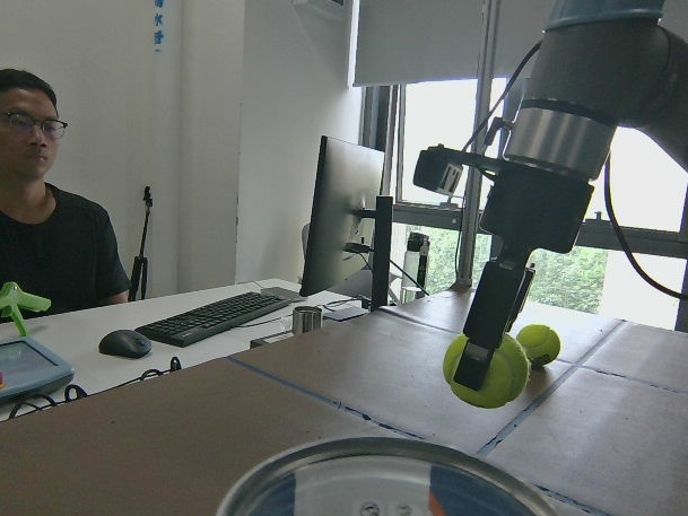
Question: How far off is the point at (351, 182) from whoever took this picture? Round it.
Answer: 1.2 m

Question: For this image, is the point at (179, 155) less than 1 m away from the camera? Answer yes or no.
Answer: no

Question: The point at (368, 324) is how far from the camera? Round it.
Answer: 1.0 m

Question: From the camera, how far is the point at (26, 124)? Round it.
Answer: 1.2 m

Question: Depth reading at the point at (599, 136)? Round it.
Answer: 0.3 m

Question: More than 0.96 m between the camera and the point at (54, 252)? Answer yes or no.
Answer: yes

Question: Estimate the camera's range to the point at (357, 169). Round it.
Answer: 1.2 m

